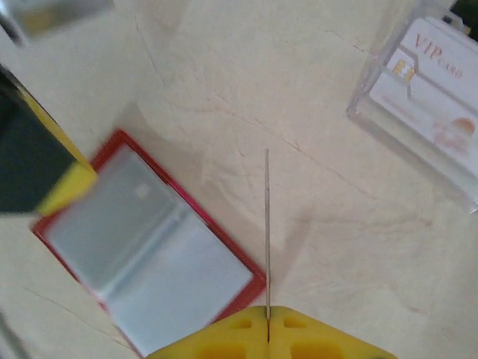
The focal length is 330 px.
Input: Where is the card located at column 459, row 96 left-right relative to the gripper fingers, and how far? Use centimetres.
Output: 10.2 centimeters to the right.
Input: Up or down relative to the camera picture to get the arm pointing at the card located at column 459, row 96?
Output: Up.
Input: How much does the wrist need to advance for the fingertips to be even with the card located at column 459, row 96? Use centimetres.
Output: 11.3 centimeters.
